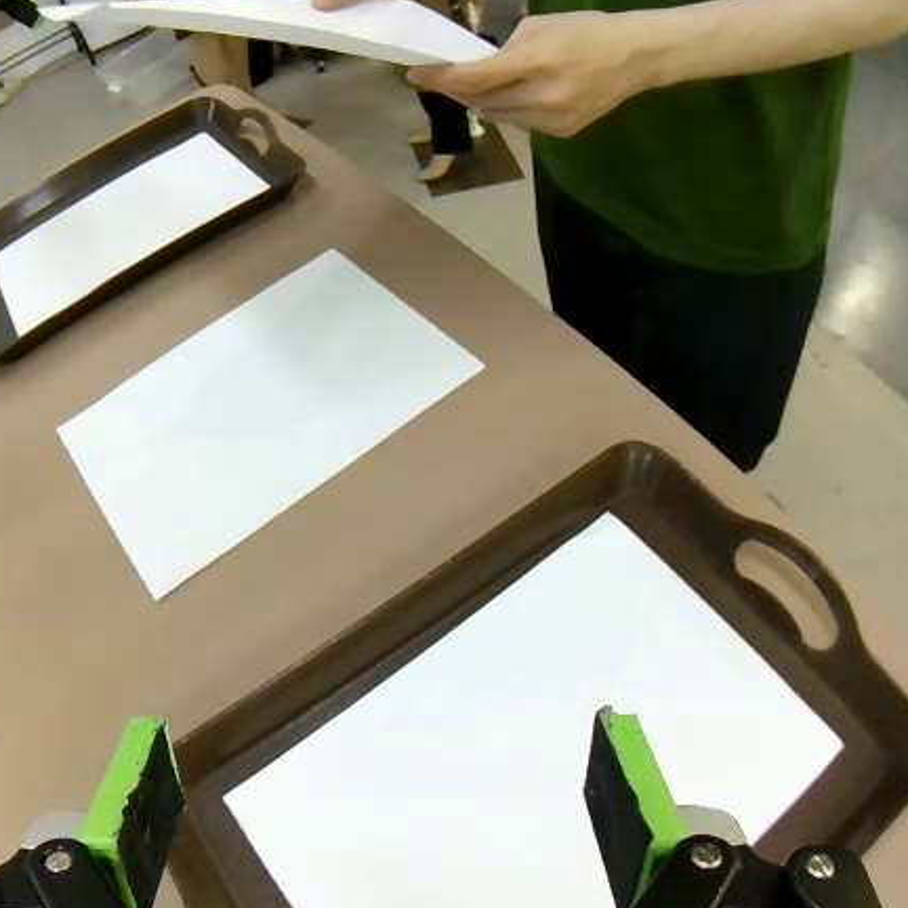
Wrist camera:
Operator: If this image were displayed mirrored, would the part of the dark brown tray at (633, 480) show up on the left or right half?
A. right
B. left
Robot: B
Operator: If the camera swivels sideways, in which direction, left or right, does the paper at (255, 410) get centred before it is lost?
A. right
B. left
Robot: B
Operator: If the goal is to get the paper at (255, 410) farther from the photo's vertical midline, should I tap its left or right side?
A. right
B. left
Robot: A
